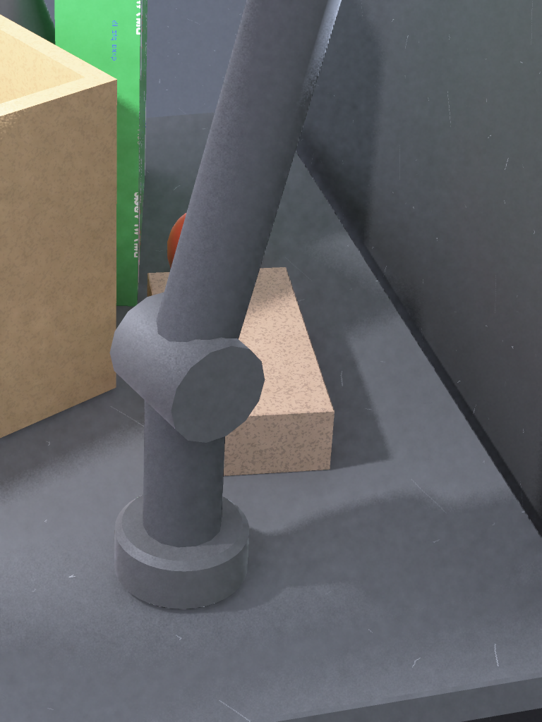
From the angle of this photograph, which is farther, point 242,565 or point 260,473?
point 260,473

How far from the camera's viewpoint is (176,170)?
4.880ft

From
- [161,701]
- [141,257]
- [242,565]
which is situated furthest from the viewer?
[141,257]

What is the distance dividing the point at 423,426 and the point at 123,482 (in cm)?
20.2

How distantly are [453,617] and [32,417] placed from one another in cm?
30.5

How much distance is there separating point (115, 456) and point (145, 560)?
0.15m

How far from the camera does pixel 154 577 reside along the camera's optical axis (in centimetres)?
103.3

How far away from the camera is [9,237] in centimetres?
110.1

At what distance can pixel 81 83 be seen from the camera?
1.10m

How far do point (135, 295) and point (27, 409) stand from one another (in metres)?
0.16

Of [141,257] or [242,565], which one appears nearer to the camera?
[242,565]

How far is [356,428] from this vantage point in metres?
1.20

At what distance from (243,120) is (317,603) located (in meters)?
0.29

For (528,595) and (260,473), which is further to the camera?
(260,473)

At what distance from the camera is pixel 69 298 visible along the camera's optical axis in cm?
115.8

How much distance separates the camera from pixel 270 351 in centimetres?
119.0

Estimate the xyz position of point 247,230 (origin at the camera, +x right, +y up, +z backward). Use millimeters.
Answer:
(-12, 66, -945)

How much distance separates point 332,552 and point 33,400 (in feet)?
0.72

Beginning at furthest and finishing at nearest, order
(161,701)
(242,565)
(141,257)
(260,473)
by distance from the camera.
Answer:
(141,257)
(260,473)
(242,565)
(161,701)

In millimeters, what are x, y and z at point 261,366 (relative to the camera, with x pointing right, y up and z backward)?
(-5, -3, -985)

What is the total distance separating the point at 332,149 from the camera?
1496 millimetres

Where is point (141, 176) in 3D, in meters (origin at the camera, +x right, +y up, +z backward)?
(-0.094, 0.133, -1.352)

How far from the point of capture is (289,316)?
48.26 inches
